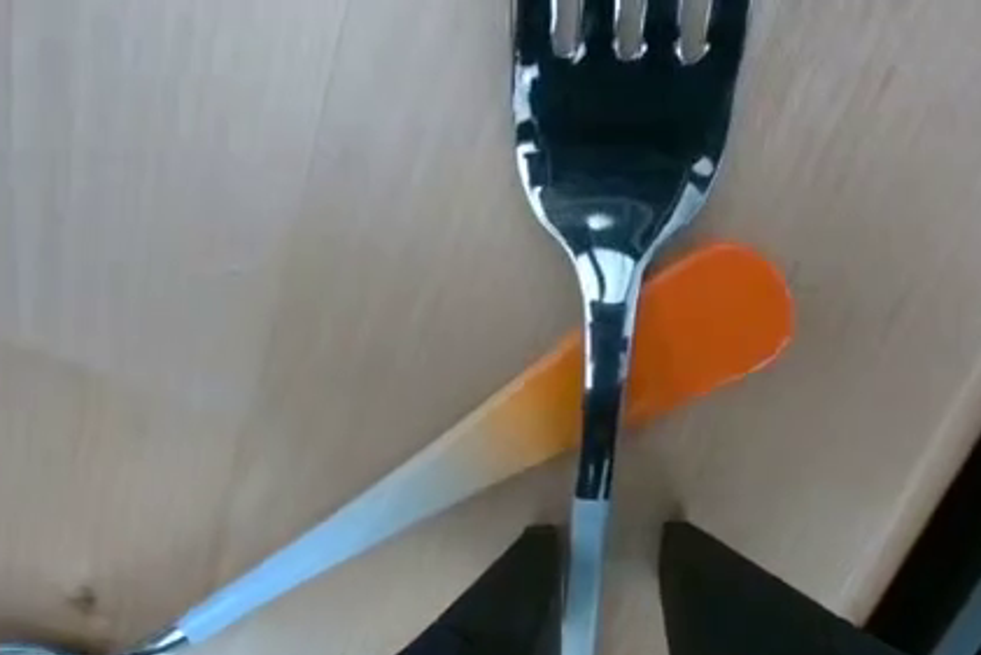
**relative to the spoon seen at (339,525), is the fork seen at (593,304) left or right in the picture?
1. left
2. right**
2

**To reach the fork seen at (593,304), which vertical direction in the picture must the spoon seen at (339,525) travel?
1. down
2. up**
2

